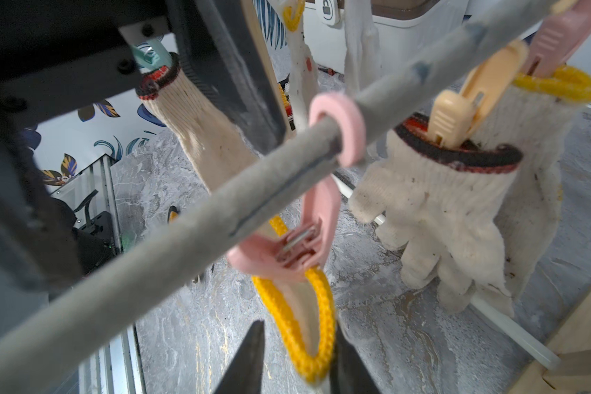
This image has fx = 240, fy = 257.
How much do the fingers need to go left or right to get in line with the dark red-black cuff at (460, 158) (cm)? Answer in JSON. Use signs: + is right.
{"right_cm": 7.9}
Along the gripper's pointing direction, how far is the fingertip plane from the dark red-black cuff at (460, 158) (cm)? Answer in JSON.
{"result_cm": 5.0}
